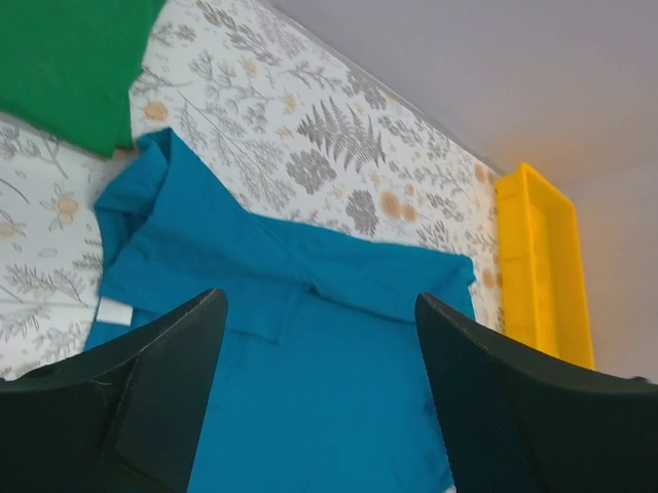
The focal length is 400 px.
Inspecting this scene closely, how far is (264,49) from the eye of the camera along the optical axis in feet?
1.521

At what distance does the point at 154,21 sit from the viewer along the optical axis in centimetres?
36.5

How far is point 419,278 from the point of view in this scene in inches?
22.09

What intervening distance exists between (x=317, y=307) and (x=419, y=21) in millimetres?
394

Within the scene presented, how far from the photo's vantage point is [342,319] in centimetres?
45.8

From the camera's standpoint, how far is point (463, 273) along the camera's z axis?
1.995 feet

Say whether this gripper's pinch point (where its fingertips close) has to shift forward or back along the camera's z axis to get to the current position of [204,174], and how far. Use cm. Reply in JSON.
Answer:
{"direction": "forward", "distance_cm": 19.1}

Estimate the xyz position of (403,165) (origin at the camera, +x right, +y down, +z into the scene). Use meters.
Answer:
(0.122, -0.125, 0.597)

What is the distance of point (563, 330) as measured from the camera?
821mm

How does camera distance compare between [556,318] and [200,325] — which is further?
[556,318]

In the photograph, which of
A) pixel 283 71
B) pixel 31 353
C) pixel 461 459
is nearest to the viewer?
pixel 461 459

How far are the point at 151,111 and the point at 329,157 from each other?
21.4cm

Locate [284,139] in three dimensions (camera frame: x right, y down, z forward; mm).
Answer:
(-42, -126, 456)

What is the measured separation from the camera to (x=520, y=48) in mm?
553

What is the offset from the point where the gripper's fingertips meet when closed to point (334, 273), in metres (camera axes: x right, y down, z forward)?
(0.017, 0.009, 0.309)

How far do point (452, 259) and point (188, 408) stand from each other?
1.764ft

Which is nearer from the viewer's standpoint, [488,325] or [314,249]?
[314,249]

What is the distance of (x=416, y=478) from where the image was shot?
0.485 meters

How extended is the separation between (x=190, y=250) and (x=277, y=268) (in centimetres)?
9.2

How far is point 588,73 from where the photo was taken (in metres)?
0.587

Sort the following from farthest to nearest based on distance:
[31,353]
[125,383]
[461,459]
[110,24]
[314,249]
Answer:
[314,249] → [110,24] → [31,353] → [461,459] → [125,383]

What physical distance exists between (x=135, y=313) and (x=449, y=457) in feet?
0.919

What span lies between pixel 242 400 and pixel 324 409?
0.321 feet

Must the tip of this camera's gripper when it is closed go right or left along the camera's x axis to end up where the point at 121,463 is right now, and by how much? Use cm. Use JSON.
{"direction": "left", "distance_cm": 3.6}

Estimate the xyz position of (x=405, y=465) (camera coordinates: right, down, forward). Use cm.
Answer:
(10.1, 25.7, 47.7)

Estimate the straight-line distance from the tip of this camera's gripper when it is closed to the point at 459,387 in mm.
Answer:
63
